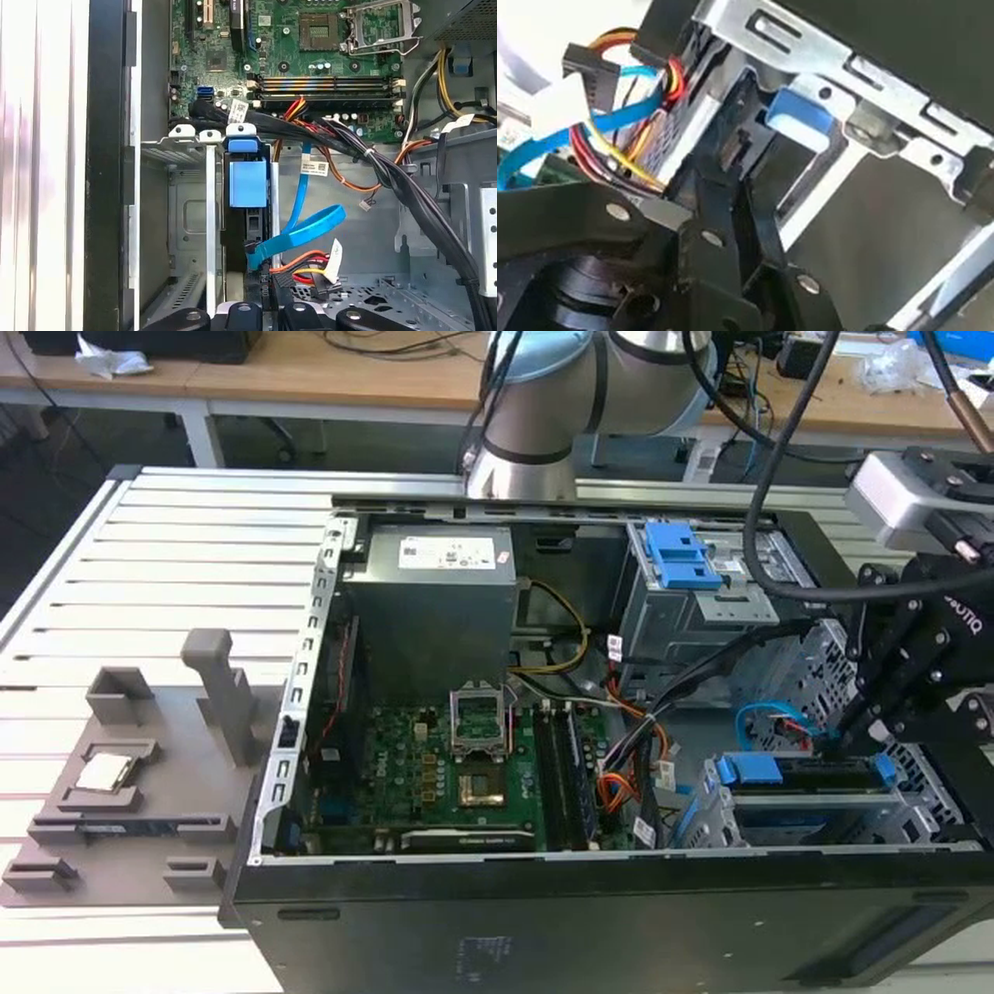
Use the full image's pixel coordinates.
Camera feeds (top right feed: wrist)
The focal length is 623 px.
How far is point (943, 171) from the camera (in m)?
0.164
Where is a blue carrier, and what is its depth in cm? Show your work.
Position in the image: (793, 118)
Endpoints: (767, 101), (829, 134)
Apparent span = √((829 - 767)² + (134 - 101)²) = 70 px
Actual span ≈ 1.8 cm
Distance from the camera = focal length × actual span / apparent span = 623 × 1.8 / 70 = 16.0 cm
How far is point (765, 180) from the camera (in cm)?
17.4
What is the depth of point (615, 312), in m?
0.111
